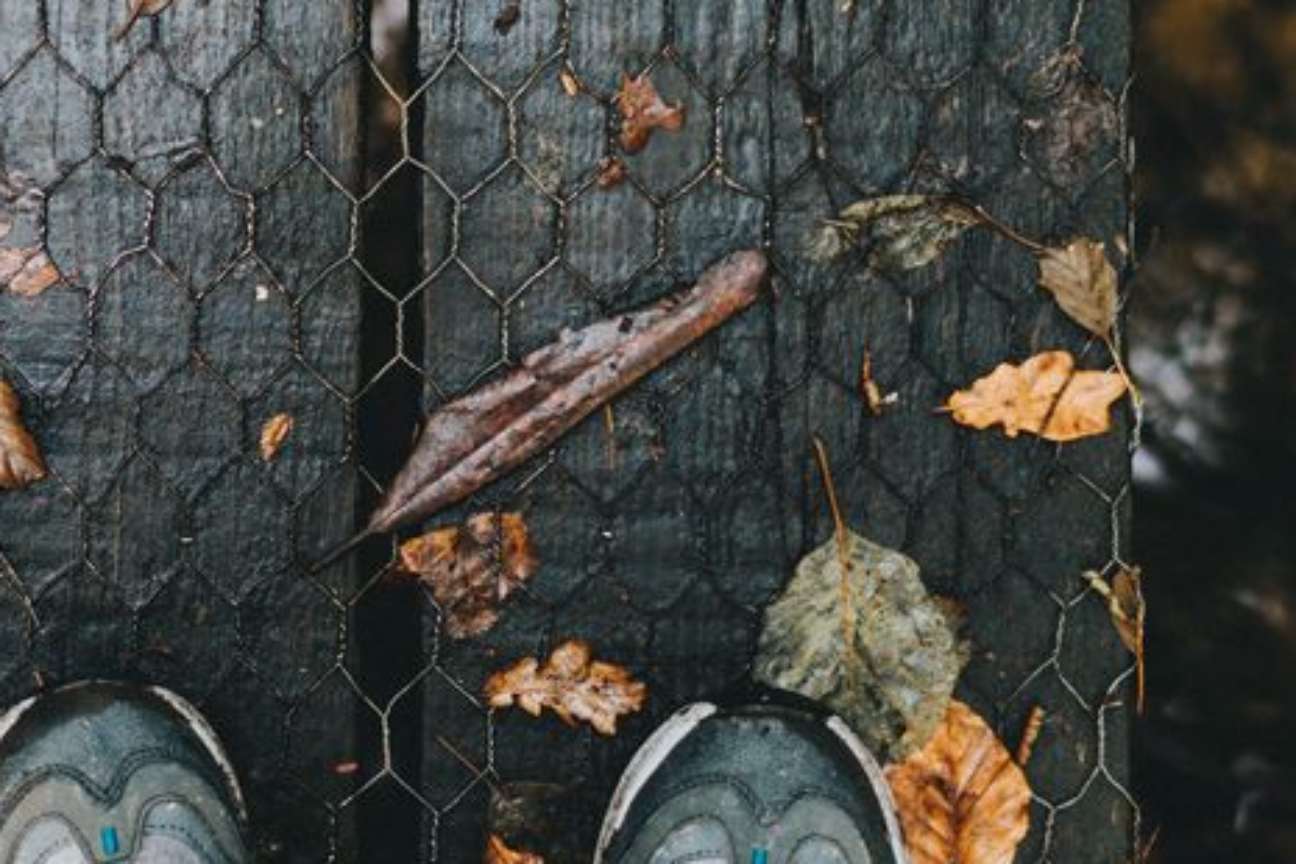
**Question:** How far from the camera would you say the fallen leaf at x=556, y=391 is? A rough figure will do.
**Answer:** 68 centimeters.

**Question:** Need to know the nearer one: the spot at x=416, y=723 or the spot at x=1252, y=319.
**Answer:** The spot at x=416, y=723.

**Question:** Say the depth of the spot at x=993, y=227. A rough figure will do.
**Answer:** 68 centimeters.

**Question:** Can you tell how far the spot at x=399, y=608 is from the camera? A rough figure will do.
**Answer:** 70 centimeters.

